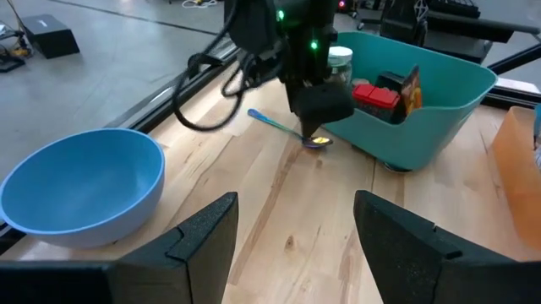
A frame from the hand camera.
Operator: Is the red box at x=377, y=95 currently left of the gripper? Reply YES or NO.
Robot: NO
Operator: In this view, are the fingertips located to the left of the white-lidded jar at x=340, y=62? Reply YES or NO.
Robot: YES
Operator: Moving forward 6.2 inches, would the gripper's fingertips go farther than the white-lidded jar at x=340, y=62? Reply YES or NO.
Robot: NO
